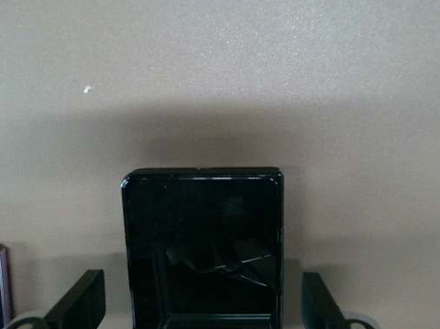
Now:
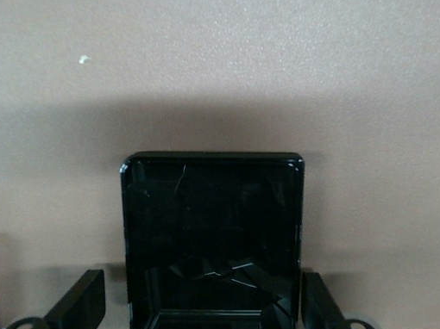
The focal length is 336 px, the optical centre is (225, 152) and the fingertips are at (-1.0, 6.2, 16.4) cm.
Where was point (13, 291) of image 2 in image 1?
[30, 293]
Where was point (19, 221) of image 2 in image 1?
[34, 231]
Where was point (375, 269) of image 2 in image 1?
[369, 263]
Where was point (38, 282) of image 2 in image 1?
[52, 285]
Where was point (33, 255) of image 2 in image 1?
[47, 261]
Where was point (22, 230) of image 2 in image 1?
[36, 239]
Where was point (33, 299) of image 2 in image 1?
[47, 300]
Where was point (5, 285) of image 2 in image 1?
[23, 288]
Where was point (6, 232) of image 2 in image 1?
[23, 241]
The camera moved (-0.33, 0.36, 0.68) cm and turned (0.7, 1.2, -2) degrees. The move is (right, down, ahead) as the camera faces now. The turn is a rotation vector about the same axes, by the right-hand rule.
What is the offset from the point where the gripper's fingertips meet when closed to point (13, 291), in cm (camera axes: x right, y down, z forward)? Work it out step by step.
In image 1: (30, 293)
Lens distortion: small
With the camera's turn undone = (30, 293) rotated by (-0.7, -1.2, 2) degrees = (14, 293)
Shift in y = 293 − 291 = 2 px, too small to triangulate
Estimated depth ≈ 15.2 cm
Right of the camera ≈ -9.7 cm
Down from the camera ≈ 6.4 cm
Offset = (right, down, depth) − fingertips = (-9.7, 6.4, 15.2) − (-1.0, 6.2, 16.4) = (-8.7, 0.2, -1.2) cm
Would the fingertips close on that exact spot? no
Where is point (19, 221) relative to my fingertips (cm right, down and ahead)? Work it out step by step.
In image 1: (34, 231)
Lens distortion: small
With the camera's turn undone = (34, 231) rotated by (-0.7, -1.2, 2) degrees = (21, 229)
Shift in y = 229 − 221 = 8 px, too small to triangulate
Estimated depth ≈ 14.5 cm
Right of the camera = (x − centre x) × depth / focal length = (19 − 225) × 14.5 / 336 = -8.9 cm
Down from the camera = (y − centre y) × depth / focal length = (221 − 152) × 14.5 / 336 = 3.0 cm
Offset = (right, down, depth) − fingertips = (-8.9, 3.0, 14.5) − (-1.0, 6.2, 16.4) = (-7.9, -3.2, -1.9) cm
Would the fingertips close on that exact spot? no
